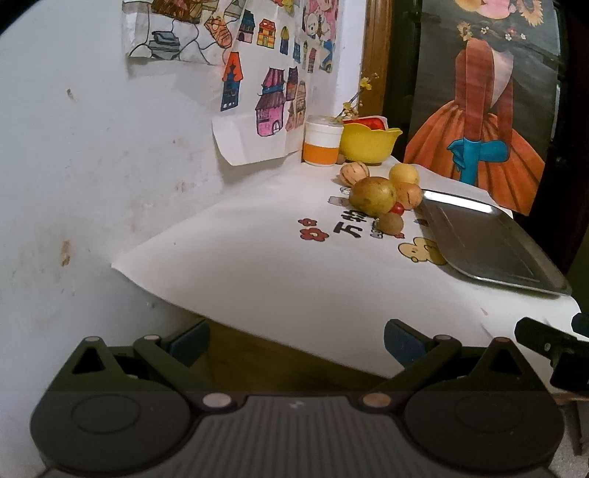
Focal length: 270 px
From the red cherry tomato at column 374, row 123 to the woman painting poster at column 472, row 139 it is 516 mm.
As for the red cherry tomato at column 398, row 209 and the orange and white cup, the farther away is the orange and white cup.
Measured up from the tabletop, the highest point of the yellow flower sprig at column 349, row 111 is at 218 mm.
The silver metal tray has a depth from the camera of 326 mm.
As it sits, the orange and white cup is 94 mm tall.
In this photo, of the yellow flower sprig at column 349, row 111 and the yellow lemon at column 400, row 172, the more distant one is the yellow flower sprig.
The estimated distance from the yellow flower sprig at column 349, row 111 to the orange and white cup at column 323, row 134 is 113 mm.
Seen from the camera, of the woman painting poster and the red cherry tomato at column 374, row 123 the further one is the woman painting poster.
